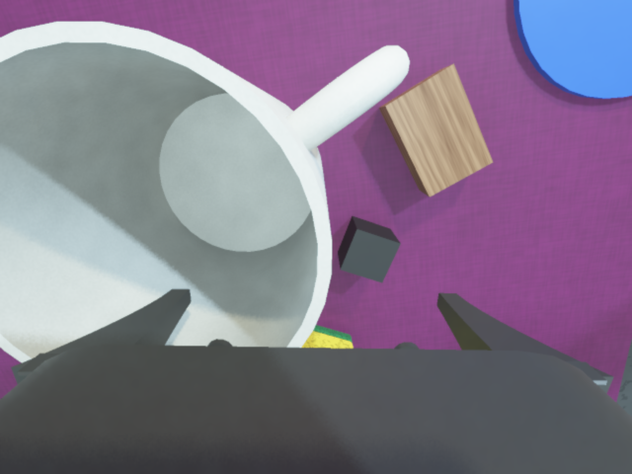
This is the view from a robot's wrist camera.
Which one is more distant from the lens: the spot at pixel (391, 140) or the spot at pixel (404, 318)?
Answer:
The spot at pixel (404, 318) is further.
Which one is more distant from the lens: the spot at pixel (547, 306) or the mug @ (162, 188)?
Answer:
The spot at pixel (547, 306) is further.
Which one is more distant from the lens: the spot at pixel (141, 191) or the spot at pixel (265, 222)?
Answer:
The spot at pixel (265, 222) is further.
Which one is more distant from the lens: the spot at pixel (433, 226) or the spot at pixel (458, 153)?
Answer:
The spot at pixel (433, 226) is further.
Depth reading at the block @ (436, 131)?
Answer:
The block @ (436, 131) sits about 14.2 cm away.
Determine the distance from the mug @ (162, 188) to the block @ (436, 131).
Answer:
Estimated: 13.8 cm.
